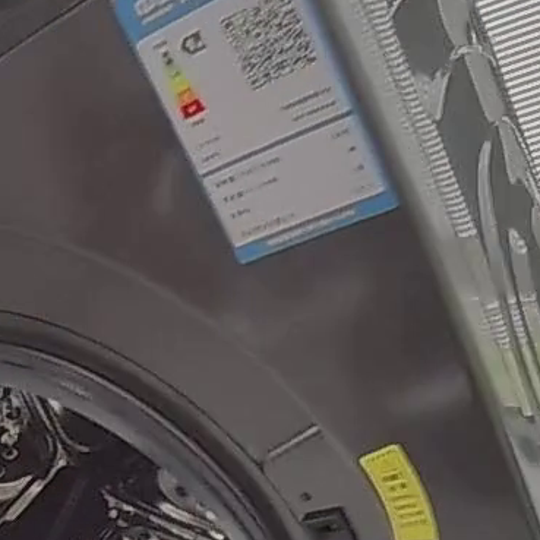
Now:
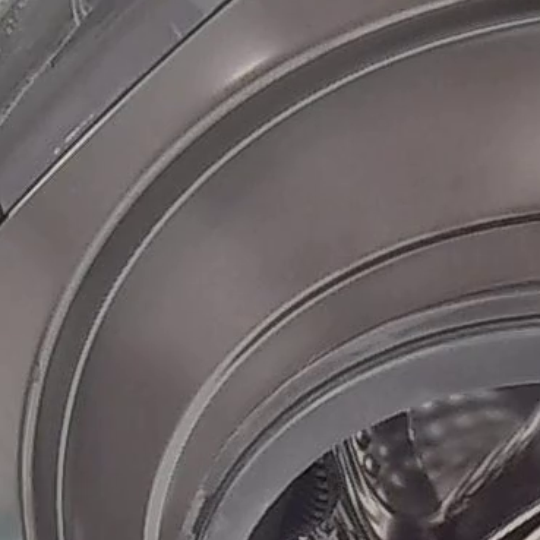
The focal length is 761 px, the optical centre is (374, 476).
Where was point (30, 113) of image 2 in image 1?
out of view
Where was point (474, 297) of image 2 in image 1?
out of view
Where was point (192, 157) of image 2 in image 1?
out of view
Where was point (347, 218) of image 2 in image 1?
out of view
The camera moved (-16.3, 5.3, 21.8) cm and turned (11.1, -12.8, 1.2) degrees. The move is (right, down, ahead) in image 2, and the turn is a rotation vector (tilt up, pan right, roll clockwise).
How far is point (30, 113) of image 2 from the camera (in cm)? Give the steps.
Same point in image 1: out of view, so can't triangulate
Depth ≈ 19.6 cm
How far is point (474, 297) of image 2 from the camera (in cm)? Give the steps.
Same point in image 1: out of view, so can't triangulate
Depth ≈ 18.4 cm
